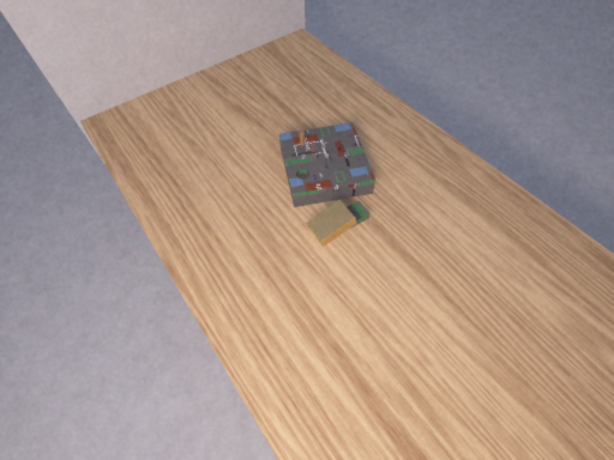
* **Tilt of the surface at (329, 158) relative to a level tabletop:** 0°
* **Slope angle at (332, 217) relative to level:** 14°
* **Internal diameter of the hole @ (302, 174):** 3cm
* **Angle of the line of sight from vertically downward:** 33°
